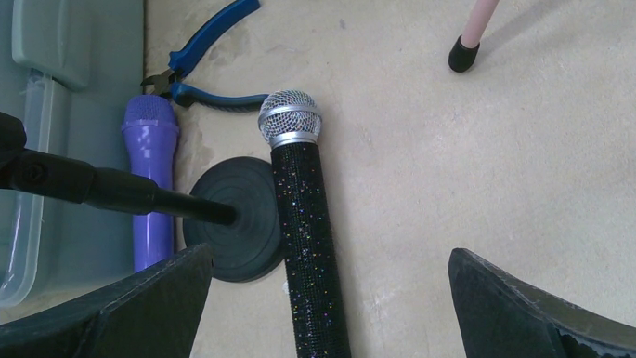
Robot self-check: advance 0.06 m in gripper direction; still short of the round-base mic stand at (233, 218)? Yes.
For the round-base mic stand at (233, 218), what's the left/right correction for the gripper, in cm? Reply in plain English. With respect to the gripper tips, the lateral displacement of the round-base mic stand at (233, 218) is 9.0 cm to the left.
